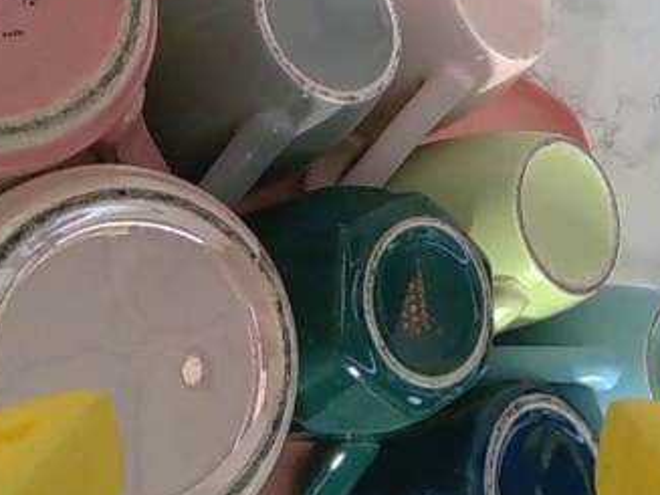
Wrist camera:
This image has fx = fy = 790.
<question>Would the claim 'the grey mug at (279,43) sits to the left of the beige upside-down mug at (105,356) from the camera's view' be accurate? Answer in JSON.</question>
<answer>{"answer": "no"}</answer>
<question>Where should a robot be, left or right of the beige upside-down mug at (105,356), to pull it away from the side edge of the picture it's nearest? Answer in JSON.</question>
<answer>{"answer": "right"}</answer>
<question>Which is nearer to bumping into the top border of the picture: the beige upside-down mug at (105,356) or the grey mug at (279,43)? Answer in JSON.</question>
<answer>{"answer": "the grey mug"}</answer>
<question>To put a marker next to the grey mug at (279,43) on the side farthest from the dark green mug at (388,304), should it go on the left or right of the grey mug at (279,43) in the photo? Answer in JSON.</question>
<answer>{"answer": "left"}</answer>
